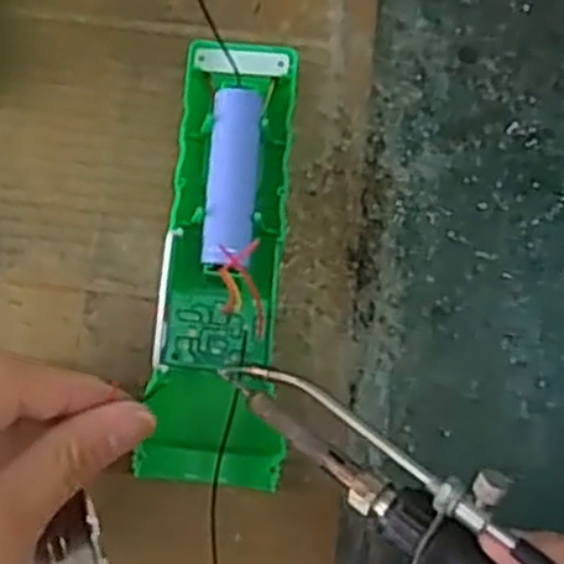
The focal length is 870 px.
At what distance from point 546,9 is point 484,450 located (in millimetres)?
173

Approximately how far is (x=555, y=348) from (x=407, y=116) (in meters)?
0.10

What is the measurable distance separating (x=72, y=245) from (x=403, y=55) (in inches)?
5.94

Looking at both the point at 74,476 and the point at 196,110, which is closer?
the point at 74,476

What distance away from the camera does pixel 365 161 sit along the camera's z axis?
340 millimetres

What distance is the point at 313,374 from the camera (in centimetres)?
33.1

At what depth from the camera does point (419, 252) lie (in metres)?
0.34

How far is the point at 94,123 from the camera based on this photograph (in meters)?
0.33

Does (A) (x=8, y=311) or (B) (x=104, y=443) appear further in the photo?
(A) (x=8, y=311)

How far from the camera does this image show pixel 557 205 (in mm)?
347

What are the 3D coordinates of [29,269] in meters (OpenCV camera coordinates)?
(-0.096, -0.005, 0.327)

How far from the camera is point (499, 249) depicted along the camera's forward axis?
34.6cm

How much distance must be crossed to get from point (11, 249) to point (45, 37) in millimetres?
86

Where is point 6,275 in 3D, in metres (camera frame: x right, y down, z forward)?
(-0.104, -0.002, 0.326)

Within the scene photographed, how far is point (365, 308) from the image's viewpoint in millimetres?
338

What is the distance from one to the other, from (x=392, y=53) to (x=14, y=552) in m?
0.23

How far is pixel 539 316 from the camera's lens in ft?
1.13

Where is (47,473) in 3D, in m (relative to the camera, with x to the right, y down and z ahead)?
(-0.069, 0.056, 0.260)

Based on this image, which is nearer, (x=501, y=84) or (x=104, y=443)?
(x=104, y=443)

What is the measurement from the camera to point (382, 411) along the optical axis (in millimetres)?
338
